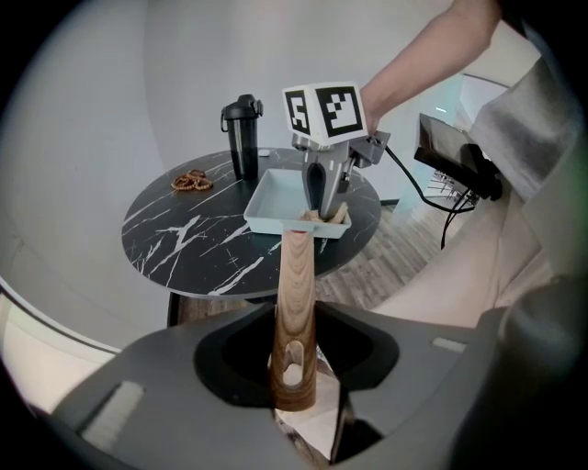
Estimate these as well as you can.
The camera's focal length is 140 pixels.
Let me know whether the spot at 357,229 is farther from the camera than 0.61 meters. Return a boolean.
false
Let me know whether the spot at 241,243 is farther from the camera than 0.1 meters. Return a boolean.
true
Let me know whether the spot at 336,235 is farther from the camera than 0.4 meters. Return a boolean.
false
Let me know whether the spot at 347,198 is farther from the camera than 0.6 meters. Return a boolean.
false
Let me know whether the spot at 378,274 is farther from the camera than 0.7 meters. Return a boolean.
true
